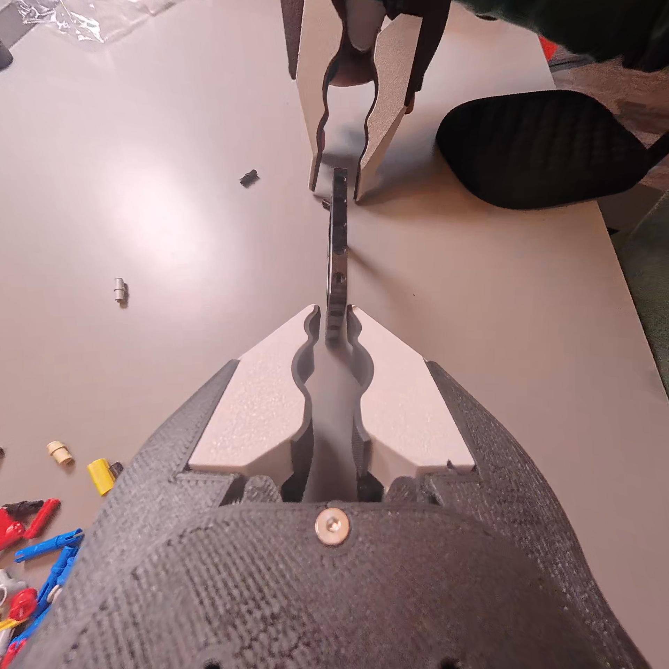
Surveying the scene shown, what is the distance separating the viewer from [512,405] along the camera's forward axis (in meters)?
0.166

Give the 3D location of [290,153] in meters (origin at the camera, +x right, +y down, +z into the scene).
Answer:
(-0.038, -0.156, 0.242)

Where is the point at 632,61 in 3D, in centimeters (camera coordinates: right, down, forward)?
(24.9, -22.8, 23.5)

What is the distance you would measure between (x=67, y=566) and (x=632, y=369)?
320mm

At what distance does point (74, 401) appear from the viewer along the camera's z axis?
5.94 inches

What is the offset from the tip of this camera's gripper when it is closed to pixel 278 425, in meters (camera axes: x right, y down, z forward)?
(-0.015, 0.038, -0.080)

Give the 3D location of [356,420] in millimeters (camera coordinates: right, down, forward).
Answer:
(6, 23, 75)

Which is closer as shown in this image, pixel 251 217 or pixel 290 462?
pixel 290 462

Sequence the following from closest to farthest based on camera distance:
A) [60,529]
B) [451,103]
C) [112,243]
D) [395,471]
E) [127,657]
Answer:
[127,657], [395,471], [60,529], [112,243], [451,103]

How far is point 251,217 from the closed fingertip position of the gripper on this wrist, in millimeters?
113

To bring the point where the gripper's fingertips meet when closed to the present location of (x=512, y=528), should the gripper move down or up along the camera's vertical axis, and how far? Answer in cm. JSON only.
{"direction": "down", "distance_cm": 5.2}

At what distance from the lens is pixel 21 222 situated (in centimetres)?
19.5

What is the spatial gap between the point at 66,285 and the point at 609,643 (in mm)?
263

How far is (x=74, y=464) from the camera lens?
0.457ft

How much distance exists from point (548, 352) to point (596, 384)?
3.2 centimetres

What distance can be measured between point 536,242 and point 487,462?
0.221 metres

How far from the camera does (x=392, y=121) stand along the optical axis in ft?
0.617

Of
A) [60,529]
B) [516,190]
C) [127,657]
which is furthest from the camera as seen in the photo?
[516,190]

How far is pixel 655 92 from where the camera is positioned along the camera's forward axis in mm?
1696

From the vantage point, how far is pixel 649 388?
17.6 centimetres

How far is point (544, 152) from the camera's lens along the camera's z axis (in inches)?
9.26

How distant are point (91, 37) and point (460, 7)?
455mm

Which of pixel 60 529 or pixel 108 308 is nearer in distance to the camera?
pixel 60 529

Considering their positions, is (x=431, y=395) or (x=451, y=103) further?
(x=451, y=103)

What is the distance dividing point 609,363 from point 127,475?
0.253 m

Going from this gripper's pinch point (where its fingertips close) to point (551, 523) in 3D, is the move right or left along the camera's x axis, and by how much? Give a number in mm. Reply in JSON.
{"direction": "right", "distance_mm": 42}

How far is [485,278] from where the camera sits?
0.202 m
